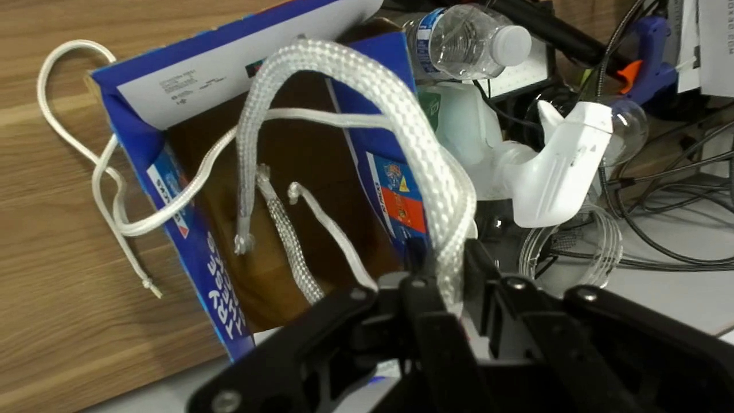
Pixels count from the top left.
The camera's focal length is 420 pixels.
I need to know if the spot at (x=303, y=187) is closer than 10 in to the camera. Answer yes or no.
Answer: No.
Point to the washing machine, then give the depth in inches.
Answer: I can't see the washing machine here.
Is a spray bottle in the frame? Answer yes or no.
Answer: Yes.
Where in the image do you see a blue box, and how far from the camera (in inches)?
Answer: (x=138, y=140), 9.0 in
